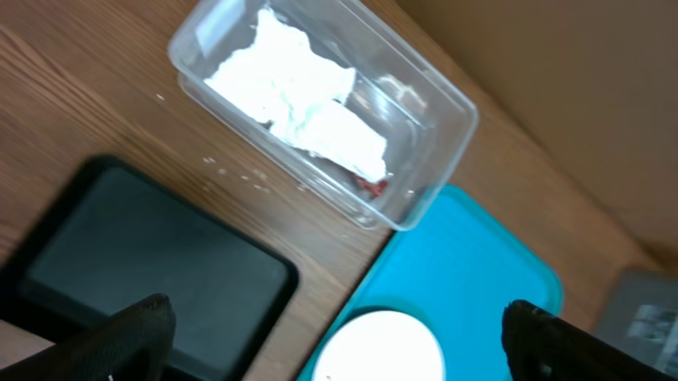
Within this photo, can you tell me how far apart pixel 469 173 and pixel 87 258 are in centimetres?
52.1

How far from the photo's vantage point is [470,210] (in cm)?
52.8

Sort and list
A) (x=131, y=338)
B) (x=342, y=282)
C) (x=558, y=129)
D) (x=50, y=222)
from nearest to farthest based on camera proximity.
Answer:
(x=131, y=338), (x=50, y=222), (x=342, y=282), (x=558, y=129)

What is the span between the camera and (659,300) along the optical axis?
0.542 meters

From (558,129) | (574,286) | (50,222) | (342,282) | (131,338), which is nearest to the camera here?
(131,338)

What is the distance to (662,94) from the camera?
384mm

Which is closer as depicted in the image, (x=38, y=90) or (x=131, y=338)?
(x=131, y=338)

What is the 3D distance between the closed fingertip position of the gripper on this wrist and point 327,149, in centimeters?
33.4

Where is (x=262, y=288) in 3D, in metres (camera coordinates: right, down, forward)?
(-0.100, 0.122, 0.434)

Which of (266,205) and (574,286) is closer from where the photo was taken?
(266,205)

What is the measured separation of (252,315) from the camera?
0.429 m

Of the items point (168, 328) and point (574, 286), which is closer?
point (168, 328)

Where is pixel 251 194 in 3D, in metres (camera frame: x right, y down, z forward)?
(-0.114, 0.003, 0.440)

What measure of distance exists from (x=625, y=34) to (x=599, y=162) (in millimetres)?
230

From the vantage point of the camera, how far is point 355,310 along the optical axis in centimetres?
46.8

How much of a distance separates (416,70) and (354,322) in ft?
1.091

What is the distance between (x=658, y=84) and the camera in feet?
1.240

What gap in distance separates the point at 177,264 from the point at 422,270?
32.8cm

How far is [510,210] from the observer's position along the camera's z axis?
0.559 m

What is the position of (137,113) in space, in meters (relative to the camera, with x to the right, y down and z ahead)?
(-0.243, -0.093, 0.406)

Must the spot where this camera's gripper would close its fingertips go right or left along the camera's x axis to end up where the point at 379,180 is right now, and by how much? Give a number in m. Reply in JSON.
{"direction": "right", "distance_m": 0.051}

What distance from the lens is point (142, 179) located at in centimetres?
40.1

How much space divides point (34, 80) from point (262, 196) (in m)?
0.280

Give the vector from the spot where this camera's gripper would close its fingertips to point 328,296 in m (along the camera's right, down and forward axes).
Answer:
(-0.016, 0.108, 0.366)

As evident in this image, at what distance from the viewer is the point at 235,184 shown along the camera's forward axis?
1.425 feet

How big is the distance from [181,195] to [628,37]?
526mm

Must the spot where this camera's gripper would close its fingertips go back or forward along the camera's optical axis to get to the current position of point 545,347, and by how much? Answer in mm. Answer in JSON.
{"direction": "back", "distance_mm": 18}
